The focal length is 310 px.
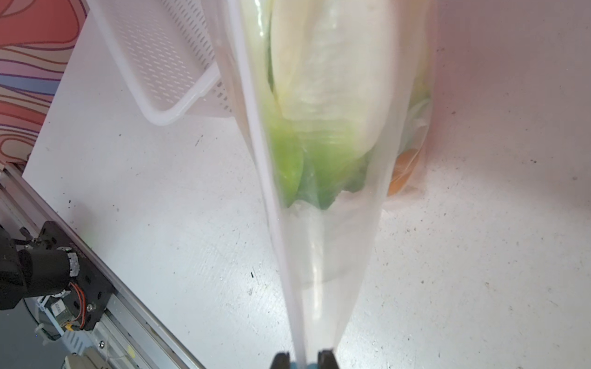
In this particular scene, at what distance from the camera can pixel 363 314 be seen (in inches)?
11.66

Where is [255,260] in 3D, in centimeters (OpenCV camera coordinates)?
(-4.6, 8.2, 35.9)

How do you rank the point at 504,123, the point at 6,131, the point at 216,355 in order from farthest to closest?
the point at 6,131 → the point at 216,355 → the point at 504,123

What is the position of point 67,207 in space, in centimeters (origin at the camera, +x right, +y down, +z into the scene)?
(-37.8, 3.6, 53.1)

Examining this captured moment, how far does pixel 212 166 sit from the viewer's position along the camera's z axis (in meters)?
0.408

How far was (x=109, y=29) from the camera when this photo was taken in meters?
0.371

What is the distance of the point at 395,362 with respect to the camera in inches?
10.89

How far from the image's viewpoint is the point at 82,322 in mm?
448

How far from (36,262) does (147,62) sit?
11.89 inches

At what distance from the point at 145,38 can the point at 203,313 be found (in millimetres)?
333

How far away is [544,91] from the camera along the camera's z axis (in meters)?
0.262

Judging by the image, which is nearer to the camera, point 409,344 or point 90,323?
point 409,344

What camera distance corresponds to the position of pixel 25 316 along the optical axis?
52.8cm

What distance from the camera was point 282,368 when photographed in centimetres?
8.2

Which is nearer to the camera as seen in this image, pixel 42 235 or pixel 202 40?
pixel 202 40

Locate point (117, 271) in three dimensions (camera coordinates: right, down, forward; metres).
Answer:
(-0.253, 0.117, 0.454)

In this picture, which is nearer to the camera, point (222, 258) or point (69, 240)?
point (222, 258)

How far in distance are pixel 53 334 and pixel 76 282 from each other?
0.097 m

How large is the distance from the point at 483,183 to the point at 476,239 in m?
0.046

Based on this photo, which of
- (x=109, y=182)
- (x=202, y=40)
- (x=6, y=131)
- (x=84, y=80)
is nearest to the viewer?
(x=202, y=40)

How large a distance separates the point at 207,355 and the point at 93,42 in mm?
541

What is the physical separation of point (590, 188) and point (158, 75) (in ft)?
1.415

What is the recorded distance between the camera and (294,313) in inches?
4.44
